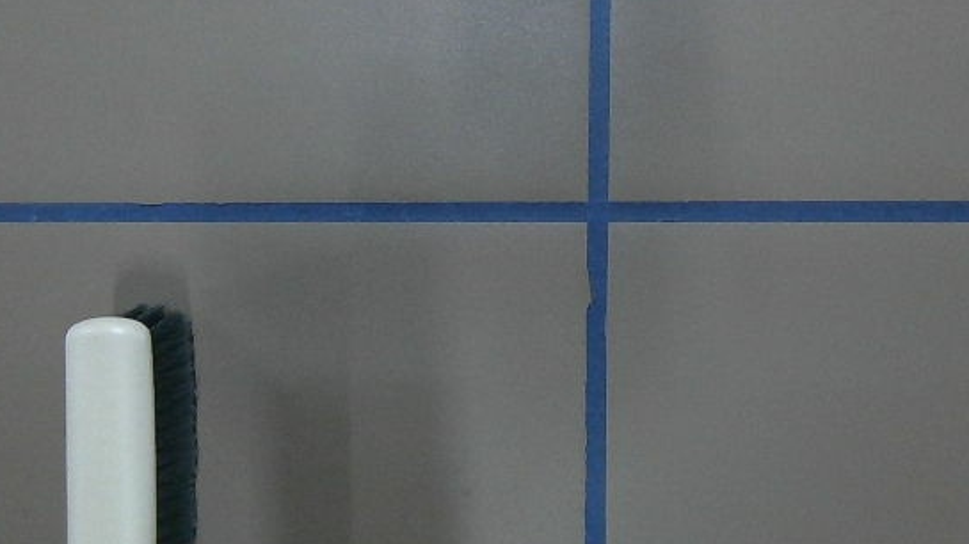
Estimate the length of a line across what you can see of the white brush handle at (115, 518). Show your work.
True size ≈ 3.8 cm
Edge pixels: (67, 519), (154, 518)
Apparent size = √((154 − 67)² + (519 − 518)²) = 87 px
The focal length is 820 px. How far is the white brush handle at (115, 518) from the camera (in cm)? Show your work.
Depth = focal length × true size ÷ apparent size = 820 × 3.8 ÷ 87 = 35.8 cm
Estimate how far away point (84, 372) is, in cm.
36.2
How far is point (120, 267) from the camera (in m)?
0.420
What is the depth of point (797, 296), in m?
0.392
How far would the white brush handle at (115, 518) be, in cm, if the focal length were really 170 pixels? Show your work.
Depth = focal length × true size ÷ apparent size = 170 × 3.8 ÷ 87 = 7.4 cm
